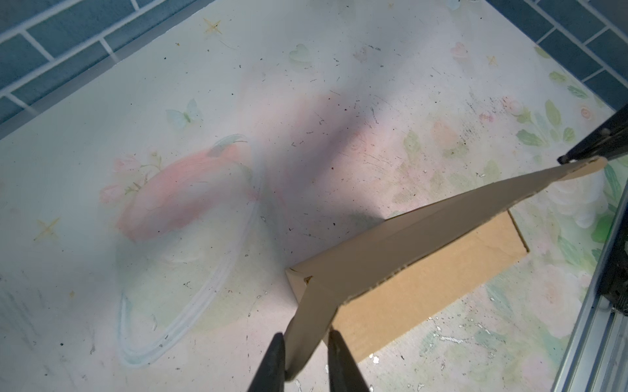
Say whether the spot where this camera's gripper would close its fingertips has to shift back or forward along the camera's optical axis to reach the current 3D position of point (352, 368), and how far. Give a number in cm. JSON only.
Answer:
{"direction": "back", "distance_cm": 2.5}

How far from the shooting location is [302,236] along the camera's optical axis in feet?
0.92

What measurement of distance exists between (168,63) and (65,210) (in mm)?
214

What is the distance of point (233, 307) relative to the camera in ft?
0.82

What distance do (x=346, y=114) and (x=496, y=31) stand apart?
37.0 centimetres

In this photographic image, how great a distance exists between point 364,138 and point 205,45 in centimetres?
26.5

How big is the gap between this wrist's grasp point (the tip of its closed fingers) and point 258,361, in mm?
190

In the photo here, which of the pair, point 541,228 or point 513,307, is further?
point 541,228

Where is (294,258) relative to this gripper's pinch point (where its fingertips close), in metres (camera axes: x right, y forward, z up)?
(-0.015, 0.177, -0.006)

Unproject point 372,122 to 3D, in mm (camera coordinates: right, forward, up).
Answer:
(99, 334, 124)

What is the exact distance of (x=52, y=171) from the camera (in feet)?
0.83

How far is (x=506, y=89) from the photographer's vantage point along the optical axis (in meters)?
0.39

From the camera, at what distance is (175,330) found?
238 millimetres

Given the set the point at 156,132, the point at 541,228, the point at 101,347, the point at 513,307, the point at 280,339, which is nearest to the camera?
the point at 280,339

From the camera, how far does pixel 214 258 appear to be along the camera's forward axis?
259 millimetres

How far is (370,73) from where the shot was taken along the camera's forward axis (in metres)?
0.35

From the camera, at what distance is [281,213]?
0.28 m

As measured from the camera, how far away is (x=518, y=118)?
38.3cm

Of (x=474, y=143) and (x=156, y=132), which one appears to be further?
(x=474, y=143)

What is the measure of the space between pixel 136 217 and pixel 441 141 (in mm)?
433

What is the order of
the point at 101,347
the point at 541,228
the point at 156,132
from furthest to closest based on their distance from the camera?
the point at 541,228 > the point at 156,132 > the point at 101,347

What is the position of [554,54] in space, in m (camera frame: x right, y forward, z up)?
(0.530, 0.473, 0.314)

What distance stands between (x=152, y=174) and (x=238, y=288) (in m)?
0.17

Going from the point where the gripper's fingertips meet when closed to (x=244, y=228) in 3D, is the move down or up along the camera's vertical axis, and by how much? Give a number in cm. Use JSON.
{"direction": "up", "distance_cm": 2.9}

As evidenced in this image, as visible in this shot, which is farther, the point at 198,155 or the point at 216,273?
the point at 198,155

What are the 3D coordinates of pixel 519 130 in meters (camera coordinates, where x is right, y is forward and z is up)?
(0.365, 0.377, 0.128)

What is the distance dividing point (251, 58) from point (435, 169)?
1.038ft
